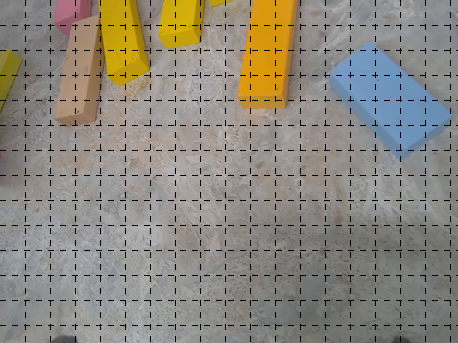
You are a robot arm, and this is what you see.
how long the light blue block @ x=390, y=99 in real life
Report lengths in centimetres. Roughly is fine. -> 6 cm.
